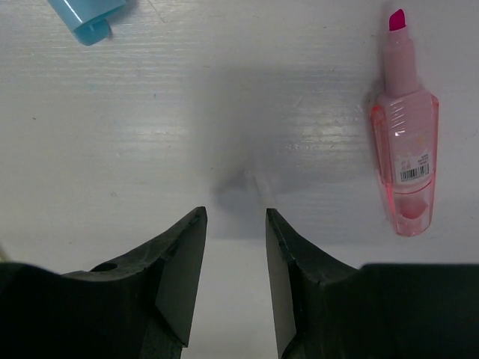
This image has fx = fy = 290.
**How far is the pink marker from my fingertips?**
roughly 0.090 meters

**How should I move, left or right, to get my gripper in line with the light-blue cap?**
left

**How much more forward travel do the fingers need to be level with the light-blue cap?**
roughly 0.020 meters

